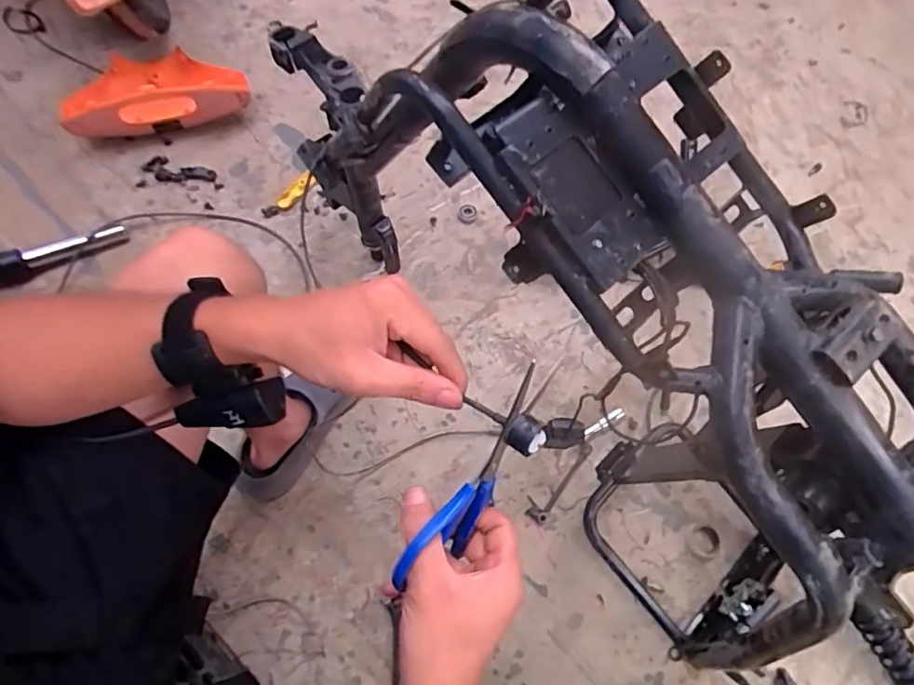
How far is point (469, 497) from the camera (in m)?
0.33
